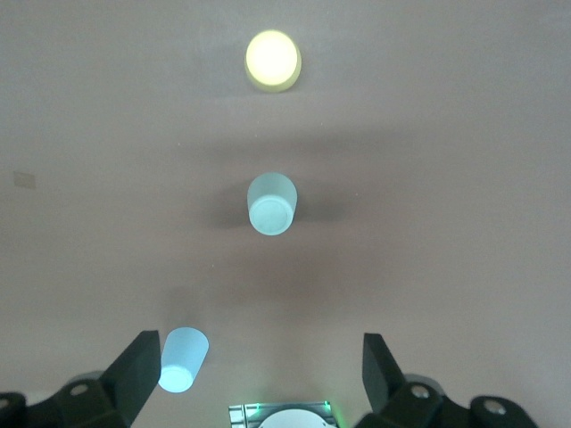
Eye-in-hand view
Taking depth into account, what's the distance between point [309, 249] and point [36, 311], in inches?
18.8 inches
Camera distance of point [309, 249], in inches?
21.9 inches
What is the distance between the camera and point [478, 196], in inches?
20.8 inches
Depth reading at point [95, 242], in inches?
21.3 inches
